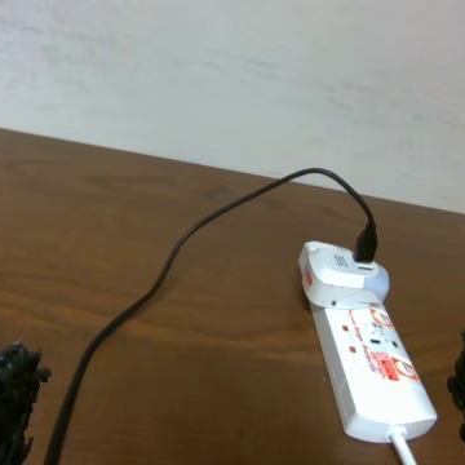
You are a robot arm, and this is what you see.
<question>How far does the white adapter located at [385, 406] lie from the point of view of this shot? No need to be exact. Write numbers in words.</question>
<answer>Two hundred seventy millimetres.</answer>
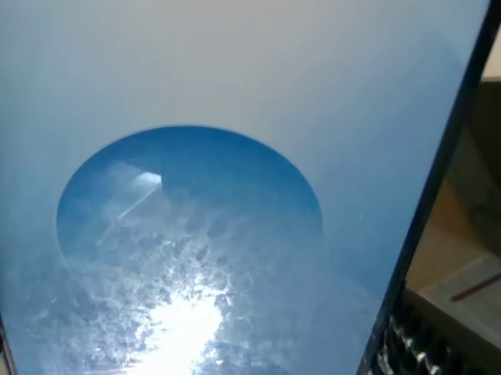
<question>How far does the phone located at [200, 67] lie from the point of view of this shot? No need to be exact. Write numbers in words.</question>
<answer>Sixty-four millimetres.</answer>
